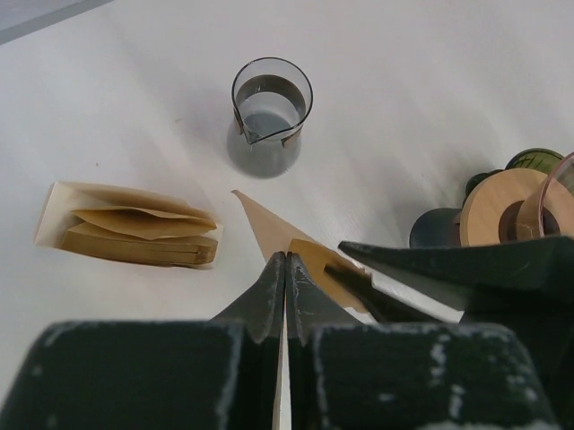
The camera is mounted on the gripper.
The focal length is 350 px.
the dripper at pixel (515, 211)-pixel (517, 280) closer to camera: pixel (517, 280)
